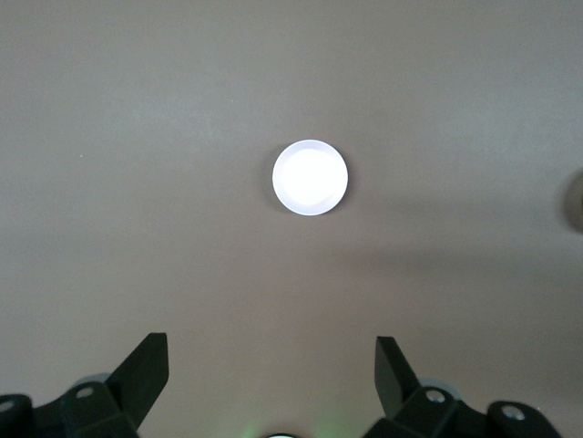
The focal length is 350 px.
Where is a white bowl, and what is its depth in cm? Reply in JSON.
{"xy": [310, 177], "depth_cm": 60.5}
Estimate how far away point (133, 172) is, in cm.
62.2
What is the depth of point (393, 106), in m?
0.579
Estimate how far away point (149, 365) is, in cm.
13.2
